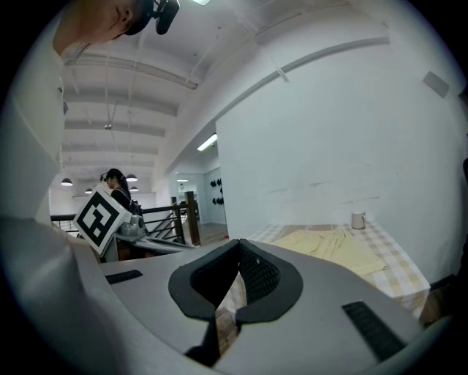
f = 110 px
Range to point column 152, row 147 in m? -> 4.13 m
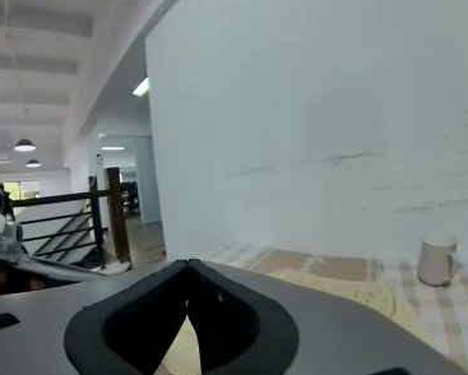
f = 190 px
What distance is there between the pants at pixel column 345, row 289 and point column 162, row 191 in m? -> 1.01 m
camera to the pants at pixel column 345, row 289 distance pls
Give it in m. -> 0.40 m
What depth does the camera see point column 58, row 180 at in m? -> 3.76 m
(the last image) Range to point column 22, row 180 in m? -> 3.11 m
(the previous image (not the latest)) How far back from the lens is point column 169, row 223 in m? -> 2.78 m
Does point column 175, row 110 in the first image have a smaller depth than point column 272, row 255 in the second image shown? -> No
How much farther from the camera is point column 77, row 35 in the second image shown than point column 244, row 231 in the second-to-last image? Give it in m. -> 0.74 m
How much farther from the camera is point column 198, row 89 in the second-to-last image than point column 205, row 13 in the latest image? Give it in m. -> 1.13 m
